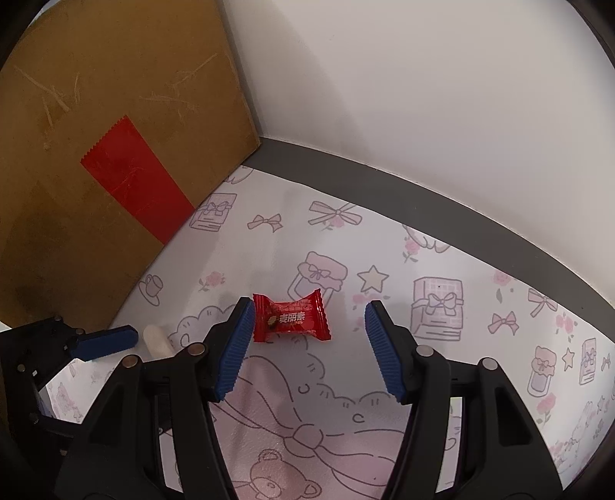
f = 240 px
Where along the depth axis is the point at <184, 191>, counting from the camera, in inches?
Somewhere near 7.0 in.
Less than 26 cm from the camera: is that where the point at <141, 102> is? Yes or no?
yes
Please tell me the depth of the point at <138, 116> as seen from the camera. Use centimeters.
11.1 cm.
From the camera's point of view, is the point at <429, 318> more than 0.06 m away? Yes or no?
yes
